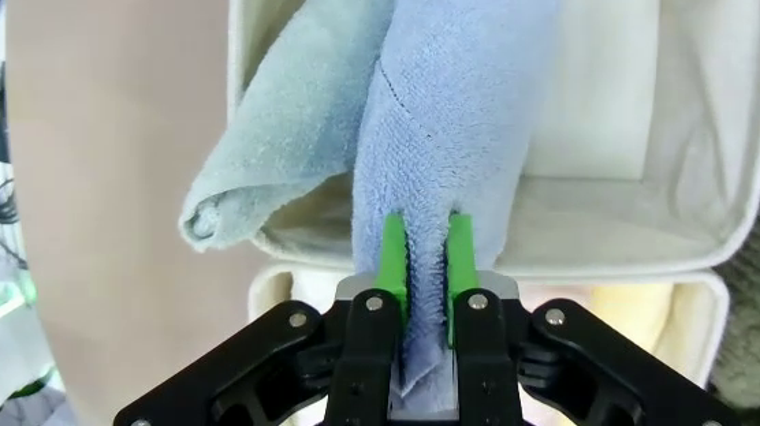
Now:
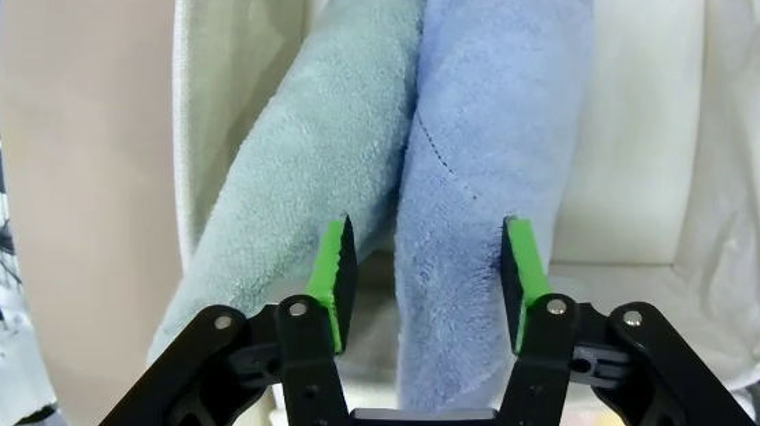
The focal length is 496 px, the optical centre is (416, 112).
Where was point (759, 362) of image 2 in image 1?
[725, 243]
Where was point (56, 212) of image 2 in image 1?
[63, 161]
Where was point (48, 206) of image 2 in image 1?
[55, 157]
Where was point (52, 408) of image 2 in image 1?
[42, 382]
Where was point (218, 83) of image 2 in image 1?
[261, 2]
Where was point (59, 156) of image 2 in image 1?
[68, 105]
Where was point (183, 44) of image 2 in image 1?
out of view
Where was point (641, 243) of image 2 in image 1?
[613, 162]
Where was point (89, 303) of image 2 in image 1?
[94, 251]
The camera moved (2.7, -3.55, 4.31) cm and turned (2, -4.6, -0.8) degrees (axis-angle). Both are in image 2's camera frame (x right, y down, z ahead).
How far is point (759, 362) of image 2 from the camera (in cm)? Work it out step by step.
Match in image 1: (725, 243)
Lens distortion: too large to triangulate
Depth by eye ≈ 17.8 cm
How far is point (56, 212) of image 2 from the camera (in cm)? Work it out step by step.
Match in image 1: (63, 161)
Lens distortion: too large to triangulate
Depth by eye ≈ 35.9 cm
